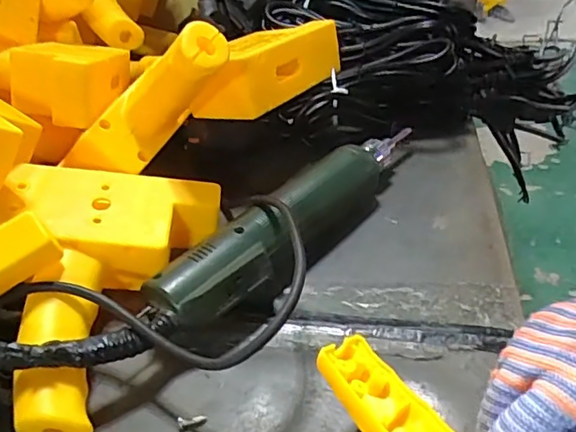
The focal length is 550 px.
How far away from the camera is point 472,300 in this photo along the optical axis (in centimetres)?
31.7

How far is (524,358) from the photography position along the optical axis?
162mm

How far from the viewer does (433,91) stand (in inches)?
17.85

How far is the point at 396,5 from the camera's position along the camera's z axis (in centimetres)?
50.8

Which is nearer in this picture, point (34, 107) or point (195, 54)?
point (195, 54)

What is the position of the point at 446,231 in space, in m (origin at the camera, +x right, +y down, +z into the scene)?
(0.106, 0.010, 0.368)

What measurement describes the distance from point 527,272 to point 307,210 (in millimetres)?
1280

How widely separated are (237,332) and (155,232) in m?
0.073

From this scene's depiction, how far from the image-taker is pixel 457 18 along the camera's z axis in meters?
0.494

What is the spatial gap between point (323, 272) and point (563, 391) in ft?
0.677

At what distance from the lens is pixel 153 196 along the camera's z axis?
332 mm

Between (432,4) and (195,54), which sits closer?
(195,54)

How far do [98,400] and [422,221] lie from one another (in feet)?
0.755

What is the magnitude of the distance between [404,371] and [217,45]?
20.2 centimetres

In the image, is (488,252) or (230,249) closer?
(230,249)

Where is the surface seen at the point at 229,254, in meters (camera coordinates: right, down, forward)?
(-0.032, 0.021, 0.300)

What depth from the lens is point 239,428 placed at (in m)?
0.259

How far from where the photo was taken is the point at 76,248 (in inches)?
11.78

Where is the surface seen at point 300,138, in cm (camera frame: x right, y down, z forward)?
(1.0, -6.2, 43.8)

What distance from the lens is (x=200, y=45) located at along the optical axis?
0.299 metres

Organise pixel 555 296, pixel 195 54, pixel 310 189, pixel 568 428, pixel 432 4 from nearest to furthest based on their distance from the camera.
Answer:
pixel 568 428
pixel 195 54
pixel 310 189
pixel 432 4
pixel 555 296

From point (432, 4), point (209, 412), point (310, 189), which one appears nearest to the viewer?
point (209, 412)

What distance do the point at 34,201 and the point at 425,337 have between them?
23.0 cm
